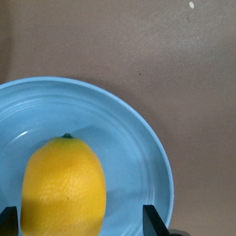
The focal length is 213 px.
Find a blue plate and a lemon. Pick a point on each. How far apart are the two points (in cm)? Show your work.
Blue plate: pixel (137, 142), depth ≈ 16.9 cm
Lemon: pixel (63, 196), depth ≈ 13.4 cm
Gap across the image ≈ 6.3 cm
Depth gap = 16.9 - 13.4 = 3.5 cm
Total distance = √(gap across the image² + depth gap²) = √(6.3² + 3.5²) = 7.2 cm
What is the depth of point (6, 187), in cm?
18.6
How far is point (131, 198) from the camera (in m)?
0.18
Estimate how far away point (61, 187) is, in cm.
13.5
